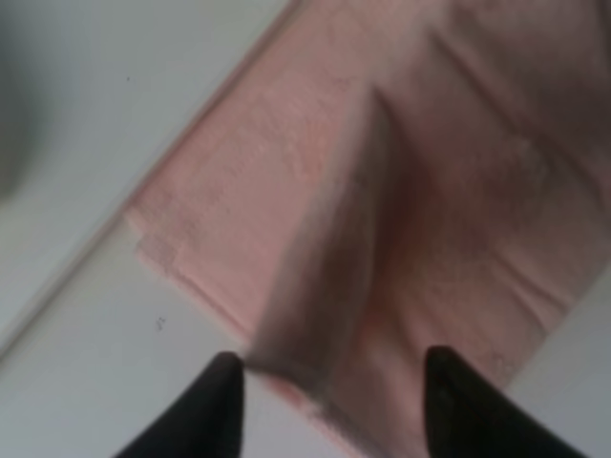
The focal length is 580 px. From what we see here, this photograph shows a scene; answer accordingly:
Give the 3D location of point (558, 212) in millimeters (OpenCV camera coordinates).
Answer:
(82, -7, 193)

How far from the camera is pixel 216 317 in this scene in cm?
20.1

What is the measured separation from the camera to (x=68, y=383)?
20.0cm

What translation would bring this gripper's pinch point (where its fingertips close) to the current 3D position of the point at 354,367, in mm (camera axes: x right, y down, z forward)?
(11, 15, 71)

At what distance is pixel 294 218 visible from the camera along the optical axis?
0.667 feet

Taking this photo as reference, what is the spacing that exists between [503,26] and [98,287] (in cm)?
16.5

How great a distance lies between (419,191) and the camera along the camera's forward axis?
0.653 ft

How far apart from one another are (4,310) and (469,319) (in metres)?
0.16

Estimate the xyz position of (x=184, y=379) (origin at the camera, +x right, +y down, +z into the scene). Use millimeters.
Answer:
(-43, 50, 199)

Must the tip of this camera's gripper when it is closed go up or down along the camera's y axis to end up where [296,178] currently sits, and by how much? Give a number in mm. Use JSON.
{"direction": "up", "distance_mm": 49}

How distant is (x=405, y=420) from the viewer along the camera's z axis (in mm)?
193

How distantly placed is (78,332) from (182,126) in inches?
3.19

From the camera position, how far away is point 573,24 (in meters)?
0.19

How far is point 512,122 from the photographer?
7.68 inches

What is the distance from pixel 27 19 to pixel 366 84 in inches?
5.06

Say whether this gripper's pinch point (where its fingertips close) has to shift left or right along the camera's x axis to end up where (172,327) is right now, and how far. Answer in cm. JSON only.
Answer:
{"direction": "left", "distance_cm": 5.1}

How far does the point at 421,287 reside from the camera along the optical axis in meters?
0.20

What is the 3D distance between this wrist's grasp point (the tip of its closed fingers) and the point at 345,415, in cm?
7.6

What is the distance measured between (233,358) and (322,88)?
0.397 ft

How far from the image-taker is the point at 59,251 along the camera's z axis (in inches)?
8.10

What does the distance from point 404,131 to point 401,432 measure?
0.331 feet

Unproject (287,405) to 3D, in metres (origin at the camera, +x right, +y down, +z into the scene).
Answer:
(-0.008, 0.059, 0.197)
